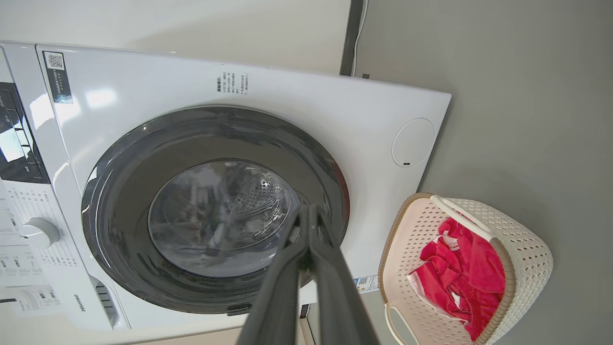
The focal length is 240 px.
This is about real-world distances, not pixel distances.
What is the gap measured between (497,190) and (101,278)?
0.805 meters

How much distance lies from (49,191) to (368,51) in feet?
2.903

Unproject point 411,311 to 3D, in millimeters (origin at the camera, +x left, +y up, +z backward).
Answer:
(-215, -244, -481)

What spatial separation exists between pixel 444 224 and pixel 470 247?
0.075 meters

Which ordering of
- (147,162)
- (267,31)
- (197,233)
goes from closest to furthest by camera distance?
1. (147,162)
2. (197,233)
3. (267,31)

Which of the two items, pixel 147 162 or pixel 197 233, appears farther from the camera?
pixel 197 233

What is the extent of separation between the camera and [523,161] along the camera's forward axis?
339 millimetres

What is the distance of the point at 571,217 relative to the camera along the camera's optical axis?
284 millimetres

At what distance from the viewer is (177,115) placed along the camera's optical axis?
13.61 inches

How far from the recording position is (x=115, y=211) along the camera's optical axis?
0.379 metres

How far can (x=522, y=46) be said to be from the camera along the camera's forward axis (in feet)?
1.052

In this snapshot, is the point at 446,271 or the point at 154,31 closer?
the point at 446,271

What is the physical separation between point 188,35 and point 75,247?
60.9 cm

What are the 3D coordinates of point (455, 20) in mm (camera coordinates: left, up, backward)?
(-282, 328, -429)

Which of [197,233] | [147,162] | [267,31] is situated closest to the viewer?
[147,162]

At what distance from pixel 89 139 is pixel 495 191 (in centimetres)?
66.5

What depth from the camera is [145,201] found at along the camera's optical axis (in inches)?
15.45

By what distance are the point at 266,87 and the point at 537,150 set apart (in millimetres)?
406

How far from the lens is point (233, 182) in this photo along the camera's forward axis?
0.473 metres

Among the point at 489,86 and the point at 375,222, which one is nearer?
the point at 489,86

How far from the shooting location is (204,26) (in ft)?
2.147

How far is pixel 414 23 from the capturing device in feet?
1.781

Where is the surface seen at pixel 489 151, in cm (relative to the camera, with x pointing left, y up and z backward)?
(-31.0, 7.2, -39.1)
